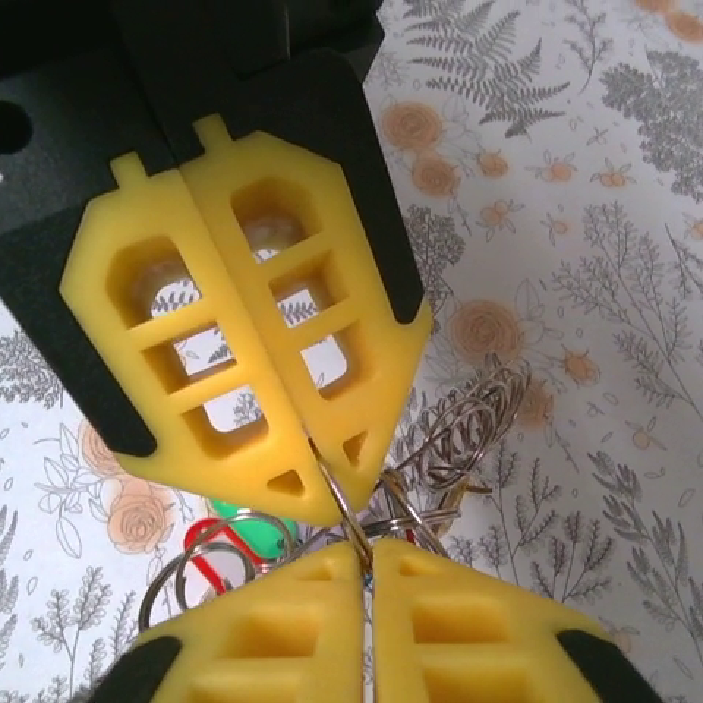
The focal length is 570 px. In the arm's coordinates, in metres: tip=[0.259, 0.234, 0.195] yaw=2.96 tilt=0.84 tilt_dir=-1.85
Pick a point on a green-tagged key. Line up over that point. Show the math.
Green-tagged key: pixel (261, 535)
Spot straight below the gripper: (320, 582)
Error right in the picture ≈ -0.027 m
Error up in the picture ≈ 0.020 m
Picture right, in the arm's axes = (cos(yaw), sin(yaw)) = (cos(2.96), sin(2.96)) = (-0.984, 0.181)
Picture up, in the arm's axes = (-sin(yaw), cos(yaw)) = (-0.181, -0.984)
Move = error right · picture right + error up · picture up = -0.027 · (-0.984, 0.181) + 0.020 · (-0.181, -0.984) = (0.023, -0.025) m
Goal = tip + move = (0.259, 0.234) + (0.023, -0.025) = (0.282, 0.209) m
Length of the move = √(0.023² + (-0.025)²) = 0.034 m
Lined up to begin with (within 0.02 m)? 0.034 ≥ 0.02, so no
